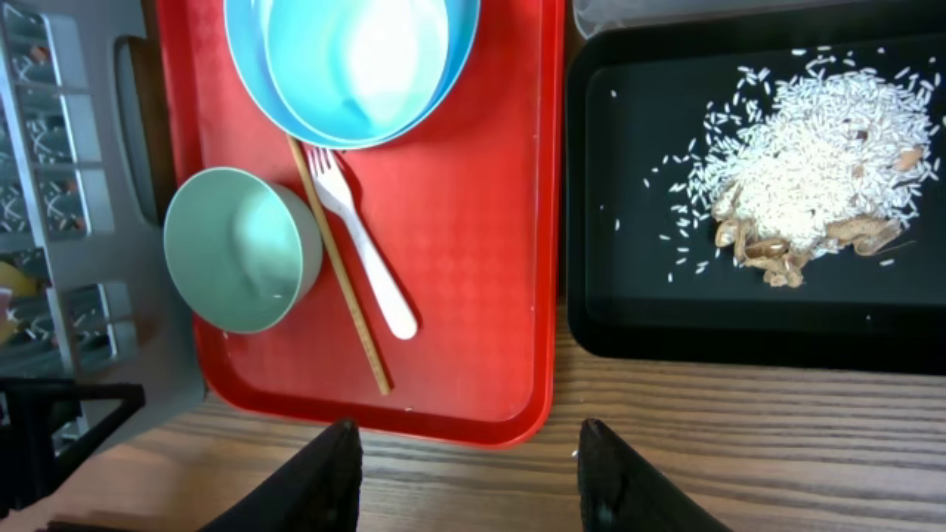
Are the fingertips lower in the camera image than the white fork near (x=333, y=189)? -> Yes.
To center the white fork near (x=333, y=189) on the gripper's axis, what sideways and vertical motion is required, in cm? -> Aligning the claw with the white fork near (x=333, y=189) in the gripper's frame takes 10.0 cm left and 2.4 cm down.
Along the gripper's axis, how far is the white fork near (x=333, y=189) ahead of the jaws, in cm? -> Measured along the approach axis, the fingertips are short of the white fork near (x=333, y=189) by 26.8 cm.
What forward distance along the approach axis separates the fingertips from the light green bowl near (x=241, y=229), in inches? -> Looking down the gripper's axis, the fingertips are behind the light green bowl near (x=241, y=229) by 11.2 in.
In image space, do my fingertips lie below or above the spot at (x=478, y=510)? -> In the camera image, the fingertips are above the spot at (x=478, y=510).
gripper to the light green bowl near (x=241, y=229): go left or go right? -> In this image, the light green bowl near (x=241, y=229) sits on the gripper's left.
